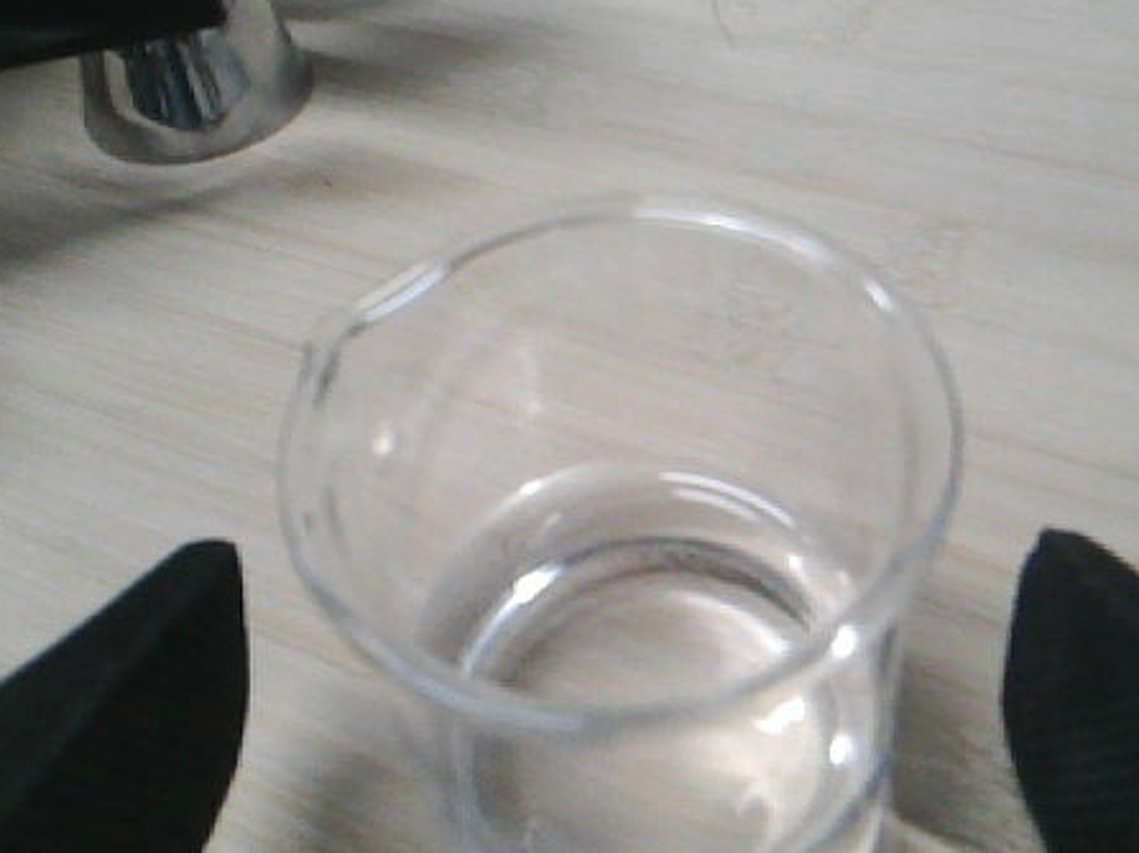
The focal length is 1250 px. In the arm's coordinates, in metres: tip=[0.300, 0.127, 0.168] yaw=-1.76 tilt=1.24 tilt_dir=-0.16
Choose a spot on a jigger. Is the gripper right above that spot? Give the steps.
Jigger: at (197, 95)
Where the gripper would land: (678, 755)
Gap right in the image ≈ -0.074 m
Gap up in the image ≈ 0.115 m
Image right, in the arm's axes = (cos(yaw), sin(yaw)) = (cos(-1.76), sin(-1.76)) = (-0.188, -0.982)
Image up, in the arm's axes = (-sin(yaw), cos(yaw)) = (0.982, -0.188)
Move = gap right × image right + gap up × image up = -0.074 × (-0.188, -0.982) + 0.115 × (0.982, -0.188) = (0.127, 0.051) m
Target = tip + move = (0.300, 0.127) + (0.127, 0.051) = (0.427, 0.178) m
Length of the move = √(0.127² + 0.051²) = 0.137 m
Lined up (within 0.02 m)? 0.137 ≥ 0.02, so no
